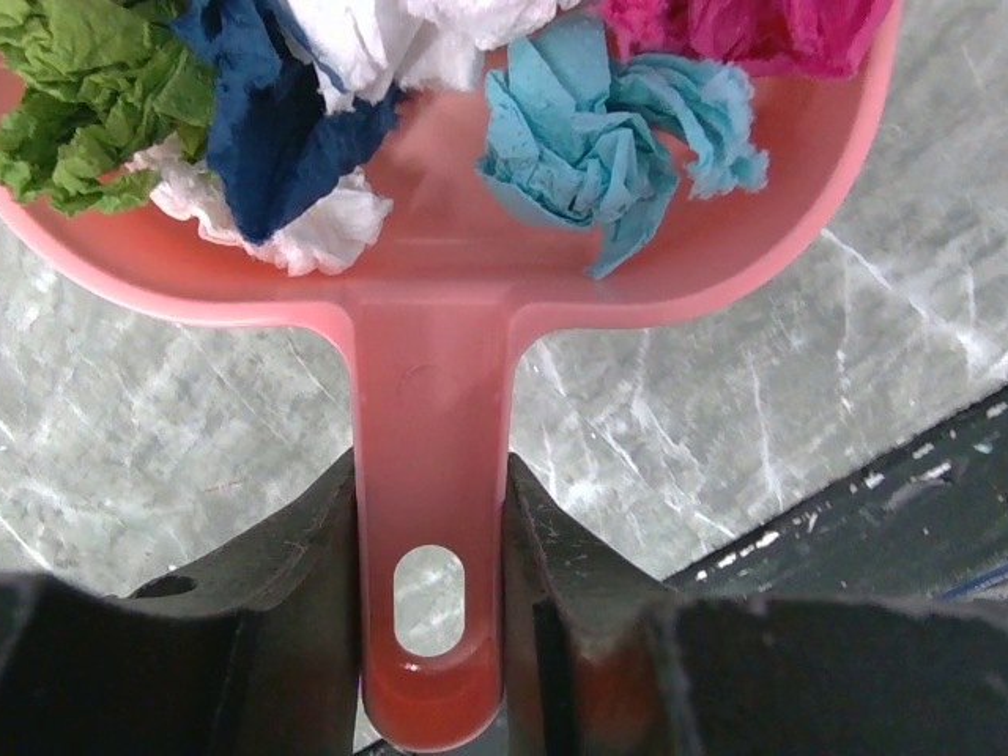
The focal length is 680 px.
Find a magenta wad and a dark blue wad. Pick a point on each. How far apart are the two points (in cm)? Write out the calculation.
Magenta wad: pixel (747, 32), depth ~ 9.6 cm
Dark blue wad: pixel (259, 111), depth ~ 9.2 cm
Gap across the image ~ 6.9 cm
Depth gap = 9.6 - 9.2 = 0.4 cm
Straight-line distance = sqrt(gap across the image**2 + depth gap**2) = sqrt(6.9**2 + 0.4**2) = 6.9 cm
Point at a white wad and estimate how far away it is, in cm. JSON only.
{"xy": [322, 237], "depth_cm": 11.6}
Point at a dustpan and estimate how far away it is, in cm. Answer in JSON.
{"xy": [433, 270], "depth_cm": 12.1}
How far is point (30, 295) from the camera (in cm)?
19.4
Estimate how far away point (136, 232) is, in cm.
11.3
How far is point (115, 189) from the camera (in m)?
0.096
